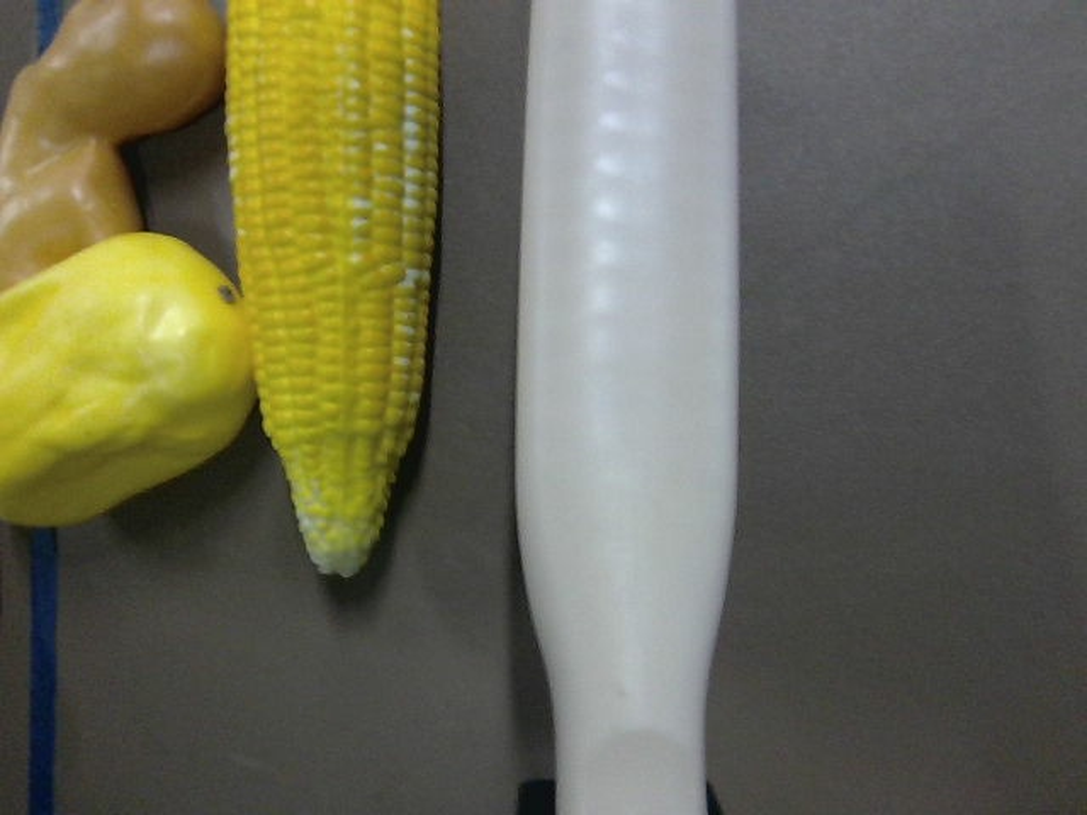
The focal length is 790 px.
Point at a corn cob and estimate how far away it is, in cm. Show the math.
Location: (330, 77)
Edge pixels: (243, 287), (428, 287)
Size in pixels = 428 − 243 = 185 px
Real size ≈ 4.5 cm
Distance = focal length × real size ÷ size in pixels = 790 × 4.5 ÷ 185 = 19.2 cm
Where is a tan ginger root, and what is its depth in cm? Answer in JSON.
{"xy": [129, 68], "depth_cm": 22.0}
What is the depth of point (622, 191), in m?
0.13
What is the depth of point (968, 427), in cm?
19.1
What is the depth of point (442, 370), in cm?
21.9
